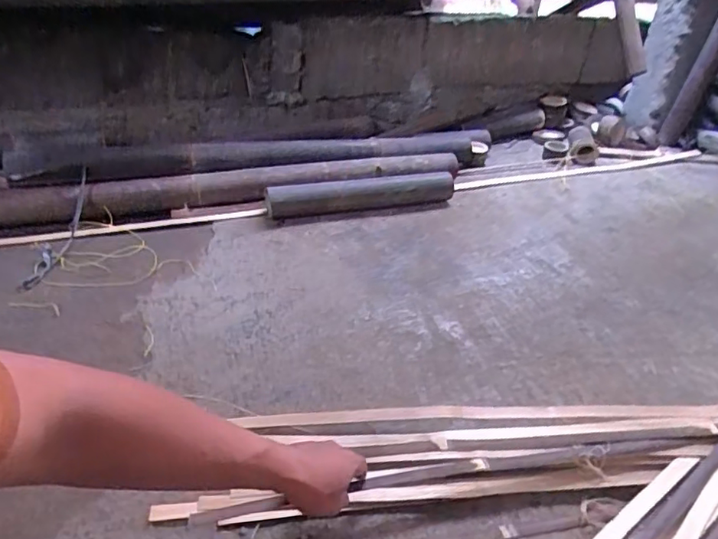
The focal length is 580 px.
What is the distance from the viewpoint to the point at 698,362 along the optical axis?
1013 mm

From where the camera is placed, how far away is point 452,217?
137.3 cm

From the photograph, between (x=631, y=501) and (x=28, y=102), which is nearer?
(x=631, y=501)

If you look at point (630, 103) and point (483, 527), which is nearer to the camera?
point (483, 527)

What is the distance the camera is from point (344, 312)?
1033 millimetres

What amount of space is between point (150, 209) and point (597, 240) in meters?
1.025

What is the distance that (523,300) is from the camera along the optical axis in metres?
1.113

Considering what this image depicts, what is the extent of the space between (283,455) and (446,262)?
2.440ft

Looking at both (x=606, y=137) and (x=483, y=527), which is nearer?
(x=483, y=527)

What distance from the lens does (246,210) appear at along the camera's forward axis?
1.302 metres

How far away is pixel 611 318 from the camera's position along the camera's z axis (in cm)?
109.7

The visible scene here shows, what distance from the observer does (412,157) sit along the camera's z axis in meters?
1.431

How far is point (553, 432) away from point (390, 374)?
0.257m

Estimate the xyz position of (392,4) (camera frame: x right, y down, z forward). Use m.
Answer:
(0.085, -0.677, 1.475)

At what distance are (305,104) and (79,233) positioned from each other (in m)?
0.636

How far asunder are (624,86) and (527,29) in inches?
16.99

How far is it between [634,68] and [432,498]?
5.104ft

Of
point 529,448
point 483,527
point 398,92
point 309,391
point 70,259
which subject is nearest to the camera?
point 483,527

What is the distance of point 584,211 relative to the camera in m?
1.472

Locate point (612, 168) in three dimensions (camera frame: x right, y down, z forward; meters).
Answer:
(0.752, -0.298, 1.704)

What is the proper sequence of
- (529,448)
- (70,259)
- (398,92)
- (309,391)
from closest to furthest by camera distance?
(529,448) < (309,391) < (70,259) < (398,92)

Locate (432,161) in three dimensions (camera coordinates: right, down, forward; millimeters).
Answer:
(183, -269, 1429)

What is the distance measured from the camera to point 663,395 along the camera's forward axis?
929 mm
